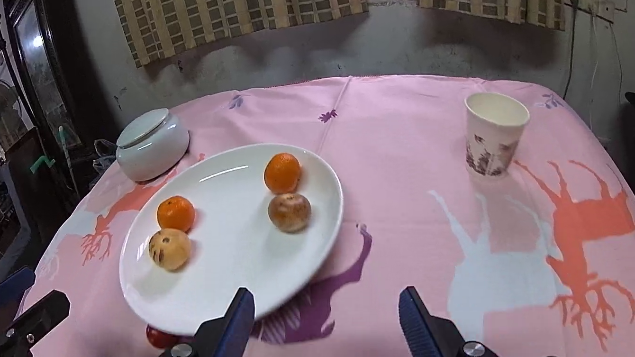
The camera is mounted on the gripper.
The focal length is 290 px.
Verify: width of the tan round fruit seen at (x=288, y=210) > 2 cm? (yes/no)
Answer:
yes
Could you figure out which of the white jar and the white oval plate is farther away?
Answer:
The white jar sits farther back.
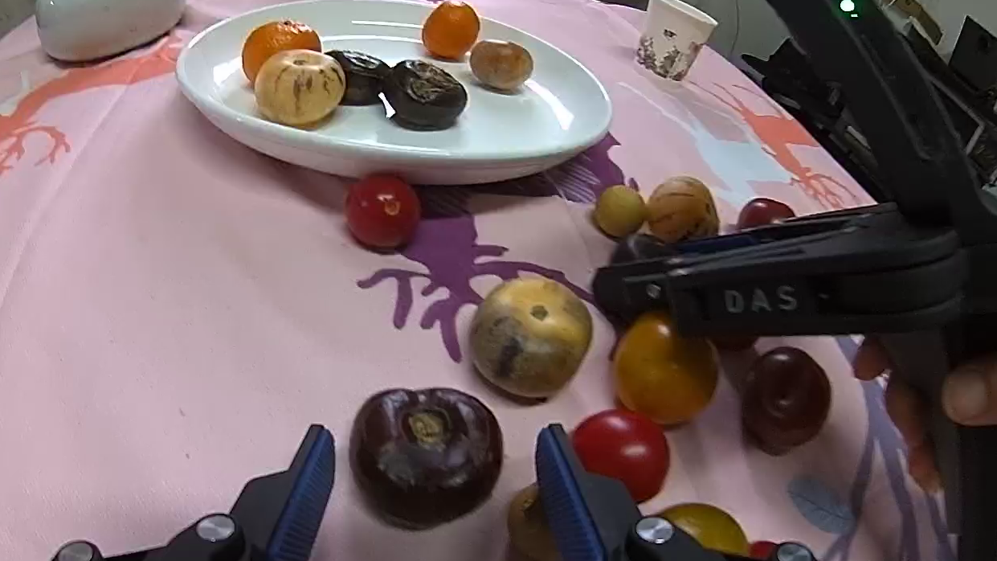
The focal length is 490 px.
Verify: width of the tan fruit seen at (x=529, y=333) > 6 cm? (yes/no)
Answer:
no
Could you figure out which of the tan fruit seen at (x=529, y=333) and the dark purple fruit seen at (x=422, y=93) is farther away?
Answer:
The dark purple fruit sits farther back.
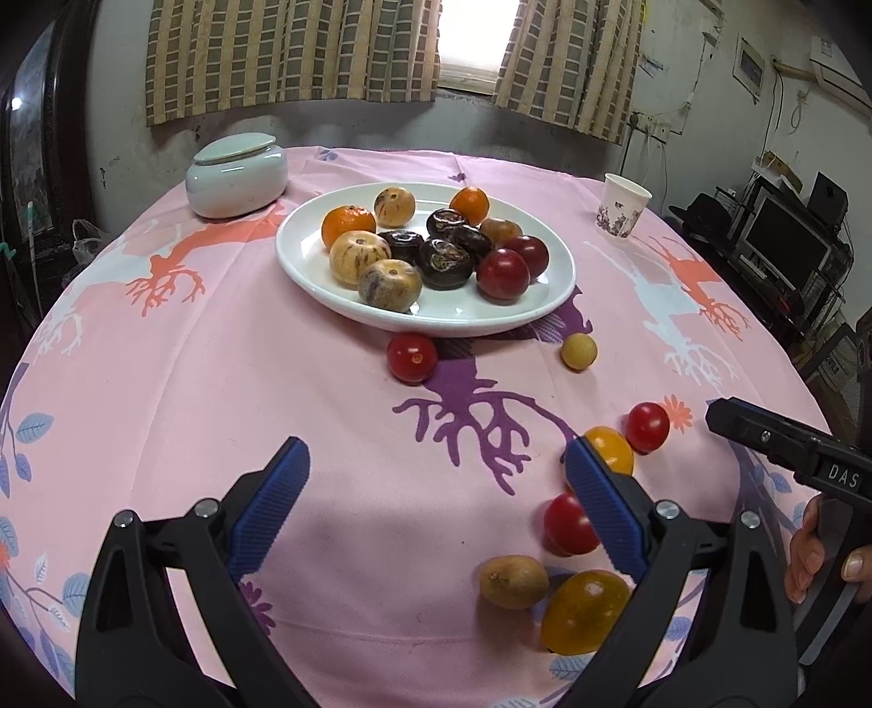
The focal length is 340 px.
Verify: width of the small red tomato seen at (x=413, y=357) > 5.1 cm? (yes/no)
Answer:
no
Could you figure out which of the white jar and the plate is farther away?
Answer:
The white jar sits farther back.
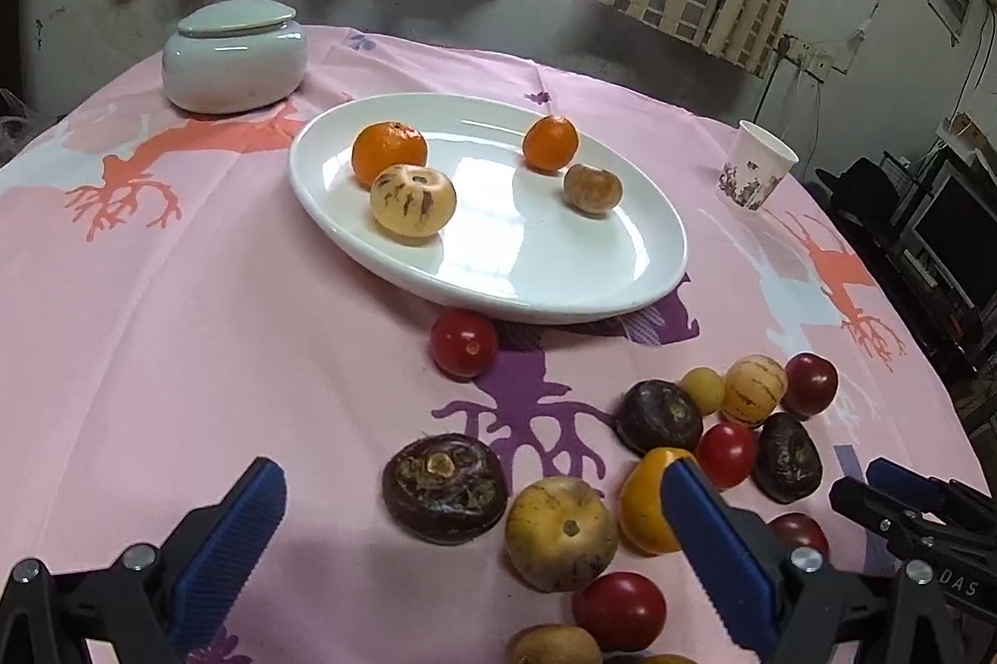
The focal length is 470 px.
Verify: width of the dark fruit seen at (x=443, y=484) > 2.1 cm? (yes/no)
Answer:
yes
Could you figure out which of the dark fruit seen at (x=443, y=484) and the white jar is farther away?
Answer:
The white jar sits farther back.
